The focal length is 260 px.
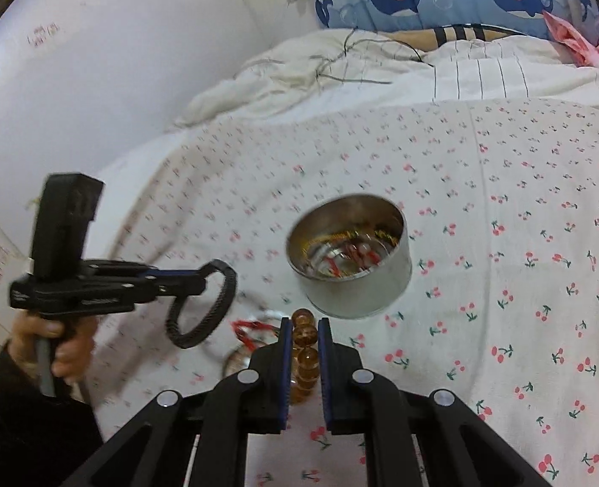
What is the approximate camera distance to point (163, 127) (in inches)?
28.83

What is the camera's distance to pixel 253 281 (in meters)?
0.272

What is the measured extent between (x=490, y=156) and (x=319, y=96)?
58.2cm

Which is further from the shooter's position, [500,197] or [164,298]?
[164,298]

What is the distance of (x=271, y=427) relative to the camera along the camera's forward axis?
6.1 centimetres

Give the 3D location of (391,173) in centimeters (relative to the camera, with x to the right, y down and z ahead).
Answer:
(11.5, -9.0, 30.8)

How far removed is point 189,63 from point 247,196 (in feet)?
2.576

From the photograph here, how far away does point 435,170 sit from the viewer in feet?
0.901

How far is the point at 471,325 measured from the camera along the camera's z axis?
0.143m

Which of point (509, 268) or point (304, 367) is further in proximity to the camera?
point (509, 268)

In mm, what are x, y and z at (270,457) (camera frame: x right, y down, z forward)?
(-21, 142, 131)

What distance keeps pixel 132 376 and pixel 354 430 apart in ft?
0.911

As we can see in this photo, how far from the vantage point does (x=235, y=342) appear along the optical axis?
0.225 m

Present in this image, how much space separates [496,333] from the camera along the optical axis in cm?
12.9

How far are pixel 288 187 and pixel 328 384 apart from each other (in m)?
0.323

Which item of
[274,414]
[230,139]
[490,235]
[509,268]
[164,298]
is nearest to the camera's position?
[274,414]

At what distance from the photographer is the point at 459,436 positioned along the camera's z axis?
4.3cm

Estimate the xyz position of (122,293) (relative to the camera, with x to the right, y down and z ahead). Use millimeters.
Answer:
(-117, 31, 141)

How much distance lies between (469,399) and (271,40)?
128.9cm

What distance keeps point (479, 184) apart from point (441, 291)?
14.1 centimetres

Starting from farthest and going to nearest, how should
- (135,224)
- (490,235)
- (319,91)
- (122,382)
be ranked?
(319,91)
(135,224)
(122,382)
(490,235)

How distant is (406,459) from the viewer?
4.0 centimetres
